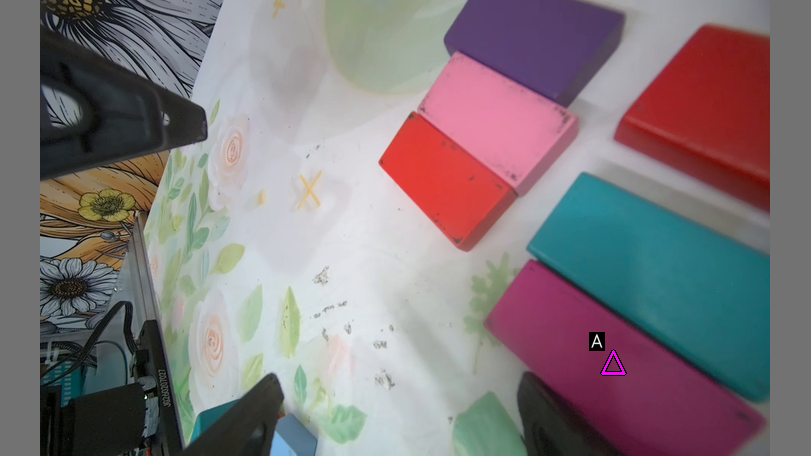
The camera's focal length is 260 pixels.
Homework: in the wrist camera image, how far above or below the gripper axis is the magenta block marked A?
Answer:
up by 2.4 cm
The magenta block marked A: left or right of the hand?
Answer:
right
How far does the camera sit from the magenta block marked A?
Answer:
7.4 cm
